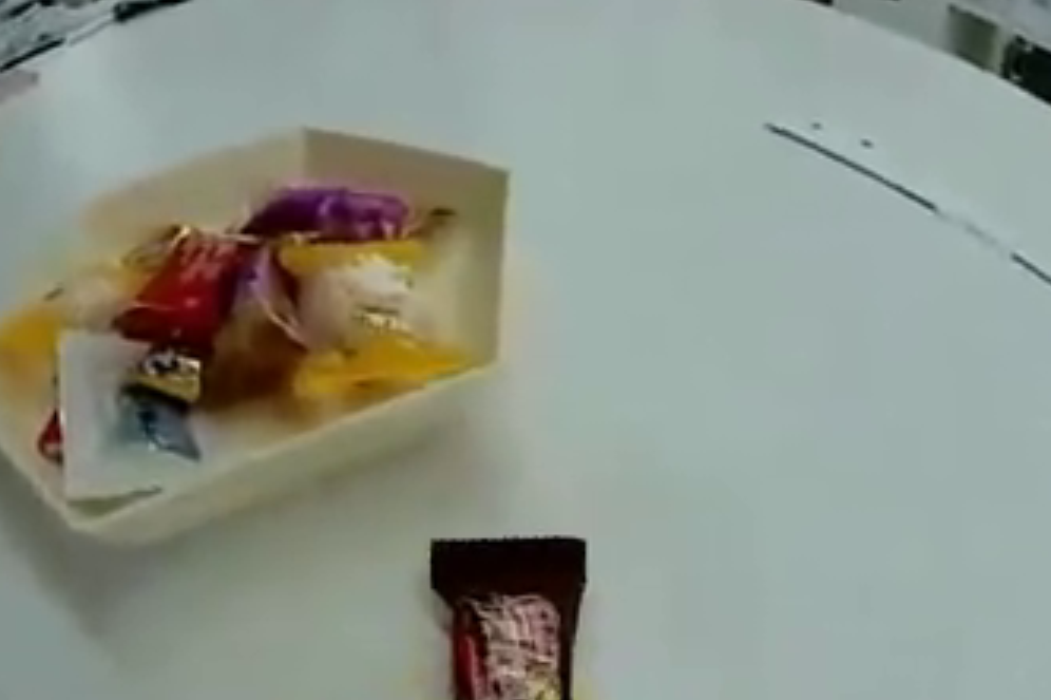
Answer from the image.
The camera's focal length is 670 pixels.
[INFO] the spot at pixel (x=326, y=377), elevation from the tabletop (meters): 0.019
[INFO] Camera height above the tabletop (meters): 0.151
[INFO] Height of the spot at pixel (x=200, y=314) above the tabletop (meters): 0.030
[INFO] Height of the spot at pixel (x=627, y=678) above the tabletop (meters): 0.000
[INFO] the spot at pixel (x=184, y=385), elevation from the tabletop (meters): 0.018
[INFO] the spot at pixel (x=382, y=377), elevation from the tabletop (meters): 0.016
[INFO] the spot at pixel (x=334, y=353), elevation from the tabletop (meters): 0.020
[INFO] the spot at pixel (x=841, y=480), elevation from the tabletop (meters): 0.000
